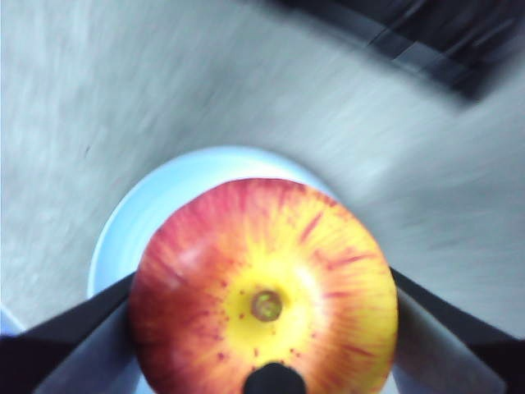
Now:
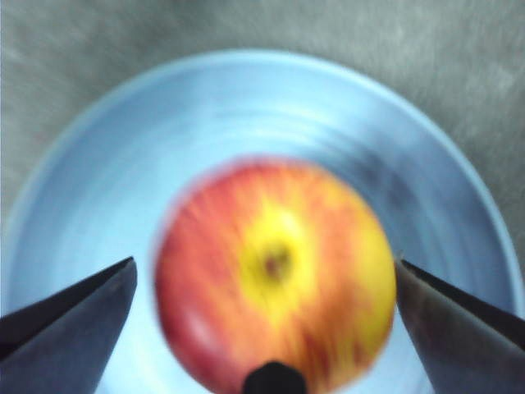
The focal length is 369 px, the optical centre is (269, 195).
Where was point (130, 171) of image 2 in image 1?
[168, 208]
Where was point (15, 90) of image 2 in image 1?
[105, 155]
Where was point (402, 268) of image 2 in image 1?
on the gripper
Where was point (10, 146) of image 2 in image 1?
[101, 188]
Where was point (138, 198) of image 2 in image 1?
hidden
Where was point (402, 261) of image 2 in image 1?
on the gripper
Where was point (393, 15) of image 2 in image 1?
[318, 129]
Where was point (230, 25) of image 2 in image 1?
[228, 128]
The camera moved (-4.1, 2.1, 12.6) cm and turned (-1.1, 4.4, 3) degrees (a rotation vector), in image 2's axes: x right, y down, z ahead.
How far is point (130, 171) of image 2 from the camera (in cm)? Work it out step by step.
Match in image 1: (168, 208)
Lens distortion: small
Without the rotation = (168, 208) rotated by (1.1, -4.4, -3) degrees = (138, 207)
Shift in y = 207 - 171 = 36 px
Pixels from centre = 207 - 195 = 12 px
Depth = (focal length * move down - pixels from centre * move ahead) / shift = (369 * 2.1 - 12 * 12.6) / 36 = (774.9 - 151.2) / 36 = 623.7 / 36 = 17.3 cm
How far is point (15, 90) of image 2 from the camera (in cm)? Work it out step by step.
Match in image 1: (105, 155)
Lens distortion: small
Without the rotation = (105, 155) rotated by (1.1, -4.4, -3) degrees = (67, 156)
Shift in y = 156 - 90 = 66 px
Pixels from centre = 156 - 195 = -39 px
Depth = (focal length * move down - pixels from centre * move ahead) / shift = (369 * 2.1 - (-39) * 12.6) / 66 = (774.9 - (-491.4)) / 66 = 1266.3 / 66 = 19.2 cm
